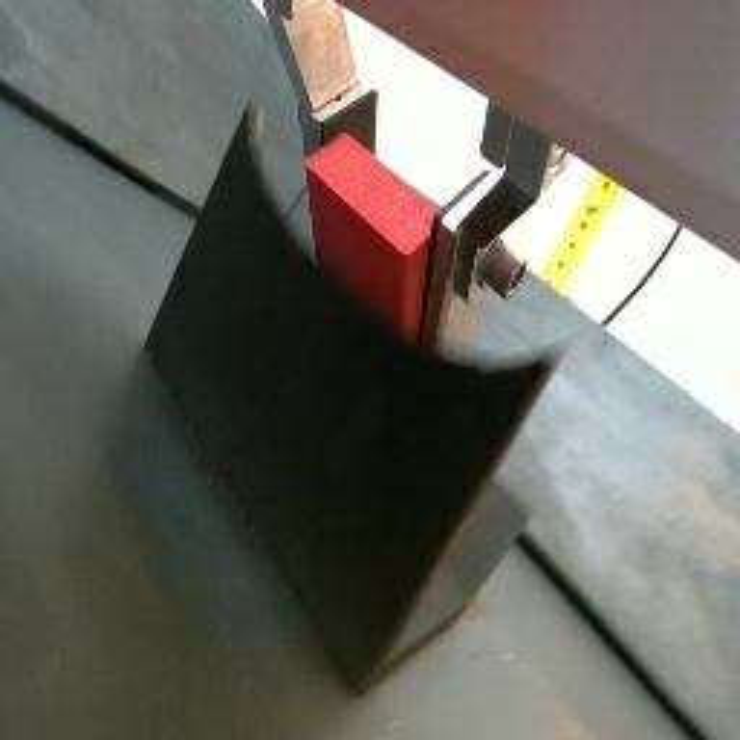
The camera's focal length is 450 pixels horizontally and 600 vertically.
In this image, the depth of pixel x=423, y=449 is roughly 10.8 cm.
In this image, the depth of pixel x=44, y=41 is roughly 29.0 cm.
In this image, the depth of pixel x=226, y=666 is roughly 9.0 cm.
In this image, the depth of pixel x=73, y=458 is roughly 10.3 cm.
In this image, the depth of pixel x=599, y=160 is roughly 6.6 cm.
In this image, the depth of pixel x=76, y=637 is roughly 7.5 cm.
